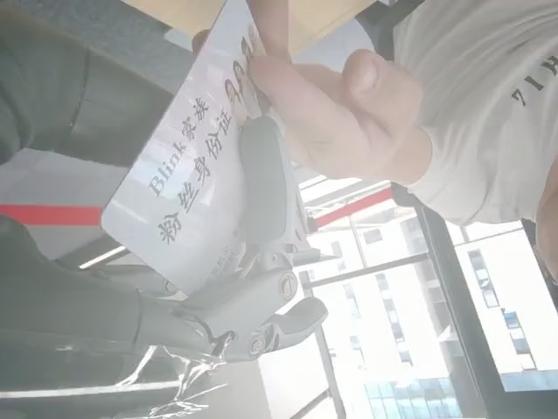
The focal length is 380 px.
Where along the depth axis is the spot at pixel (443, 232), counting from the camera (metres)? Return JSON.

{"estimate_m": 3.42}

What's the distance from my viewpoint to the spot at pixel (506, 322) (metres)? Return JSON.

{"estimate_m": 3.10}

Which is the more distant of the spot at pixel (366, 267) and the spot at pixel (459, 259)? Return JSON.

{"estimate": "spot at pixel (366, 267)"}

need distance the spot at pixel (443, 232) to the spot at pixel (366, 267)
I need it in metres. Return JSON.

{"estimate_m": 0.86}

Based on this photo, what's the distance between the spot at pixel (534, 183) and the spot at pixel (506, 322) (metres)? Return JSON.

{"estimate_m": 2.98}

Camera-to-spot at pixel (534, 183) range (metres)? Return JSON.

{"estimate_m": 0.66}

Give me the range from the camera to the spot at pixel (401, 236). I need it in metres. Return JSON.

{"estimate_m": 3.78}

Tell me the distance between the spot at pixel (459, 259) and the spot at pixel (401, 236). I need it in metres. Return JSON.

{"estimate_m": 0.57}

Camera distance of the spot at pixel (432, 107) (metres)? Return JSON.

{"estimate_m": 0.71}

